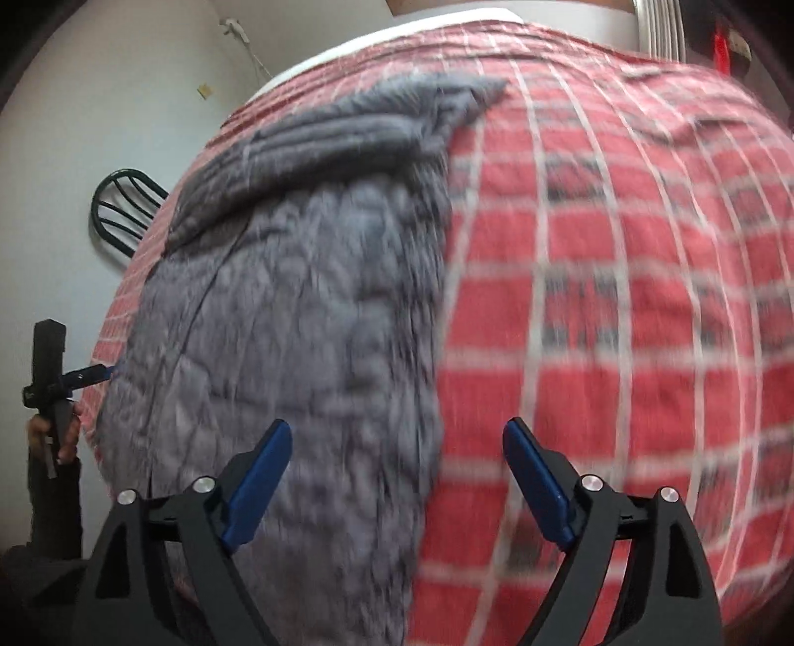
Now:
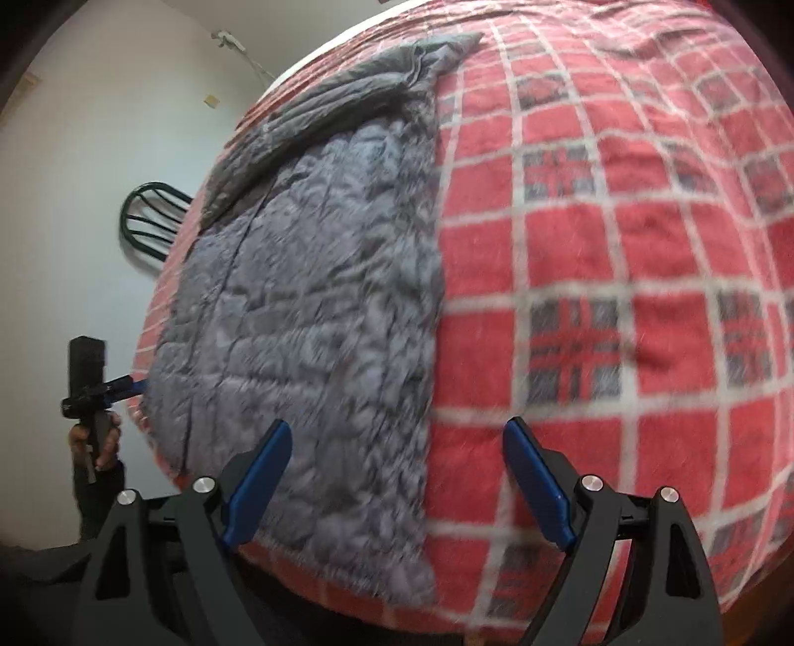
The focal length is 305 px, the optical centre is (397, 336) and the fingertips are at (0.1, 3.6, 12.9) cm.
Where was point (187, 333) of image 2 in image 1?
[144, 383]
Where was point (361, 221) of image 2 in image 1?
[348, 337]
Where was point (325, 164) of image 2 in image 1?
[309, 228]
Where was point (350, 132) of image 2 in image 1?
[342, 186]
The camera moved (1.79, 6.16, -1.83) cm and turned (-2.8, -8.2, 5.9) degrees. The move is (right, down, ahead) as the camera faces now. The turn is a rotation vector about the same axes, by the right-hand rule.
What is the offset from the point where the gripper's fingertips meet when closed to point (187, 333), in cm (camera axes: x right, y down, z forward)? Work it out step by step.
In image 1: (144, 383)
Lens distortion: too large to triangulate
Depth by eye: about 27.0 cm
Right of the camera: about -22.5 cm
Down from the camera: about -0.4 cm
From the fingertips = (right, down, depth) - fingertips = (-22.5, -0.4, 27.0) - (0.1, 3.6, 12.9) = (-22.6, -4.0, 14.1) cm
Is that point where the fingertips would close? no
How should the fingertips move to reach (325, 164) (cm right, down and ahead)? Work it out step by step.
In image 1: (309, 228)
Lens distortion: too large to triangulate
Depth by eye: about 21.4 cm
Right of the camera: about -5.8 cm
Down from the camera: about -13.9 cm
From the fingertips = (right, down, depth) - fingertips = (-5.8, -13.9, 21.4) - (0.1, 3.6, 12.9) = (-5.9, -17.5, 8.5) cm
Is that point where the fingertips would close? no
